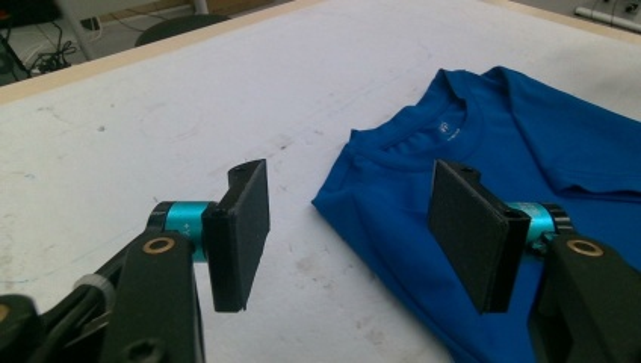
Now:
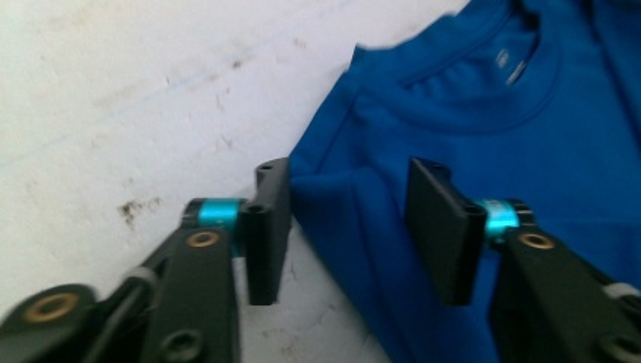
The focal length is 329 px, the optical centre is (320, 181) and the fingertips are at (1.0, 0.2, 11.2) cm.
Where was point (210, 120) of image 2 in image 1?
[271, 177]
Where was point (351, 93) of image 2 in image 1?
[351, 154]
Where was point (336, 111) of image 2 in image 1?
[343, 164]
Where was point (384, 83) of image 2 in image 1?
[371, 148]
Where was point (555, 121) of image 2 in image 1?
[482, 159]
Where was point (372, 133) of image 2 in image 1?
[365, 175]
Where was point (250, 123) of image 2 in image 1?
[294, 177]
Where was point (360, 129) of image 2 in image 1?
[358, 173]
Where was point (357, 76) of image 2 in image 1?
[354, 145]
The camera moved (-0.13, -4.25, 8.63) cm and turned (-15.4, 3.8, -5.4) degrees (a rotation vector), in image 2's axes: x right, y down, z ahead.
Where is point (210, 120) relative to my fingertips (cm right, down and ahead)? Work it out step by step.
Match in image 1: (271, 177)
Lens distortion: small
Without the rotation = (271, 177) rotated by (15.4, -3.8, 5.4) degrees = (251, 79)
Disparity in x = 251 - 210 = 41 px
Pixels from centre = 251 - 320 = -69 px
Depth = (focal length × move right - pixels from centre × move ahead) / disparity = (329 × (-0.13) - (-69) × 8.63) / 41 = (-42.77 - (-595.47)) / 41 = 552.7 / 41 = 13.5 cm
Right of the camera = (x - centre x) × depth / focal length = (210 - 320) × 13.5 / 329 = -4.5 cm
Down from the camera = (y - centre y) × depth / focal length = (120 - 181) × 13.5 / 329 = -2.5 cm
From the fingertips = (right, down, depth) - fingertips = (-4.5, -2.5, 13.5) - (1.0, 0.2, 11.2) = (-5.5, -2.7, 2.3) cm
Between the fingers? no
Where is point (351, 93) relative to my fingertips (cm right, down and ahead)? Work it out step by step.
Match in image 1: (351, 154)
Lens distortion: small
Without the rotation = (351, 154) rotated by (15.4, -3.8, 5.4) degrees = (337, 63)
Disparity in y = 63 - 93 = -30 px
Pixels from centre = 63 - 181 = -118 px
Depth = (focal length × move down - pixels from centre × move ahead) / disparity = (329 × (-4.25) - (-118) × 8.63) / (-30) = (-1398.25 - (-1018.34)) / (-30) = -379.91 / (-30) = 12.7 cm
Right of the camera = (x - centre x) × depth / focal length = (351 - 320) × 12.7 / 329 = 1.2 cm
Down from the camera = (y - centre y) × depth / focal length = (93 - 181) × 12.7 / 329 = -3.4 cm
From the fingertips = (right, down, depth) - fingertips = (1.2, -3.4, 12.7) - (1.0, 0.2, 11.2) = (0.2, -3.6, 1.5) cm
Between the fingers? no
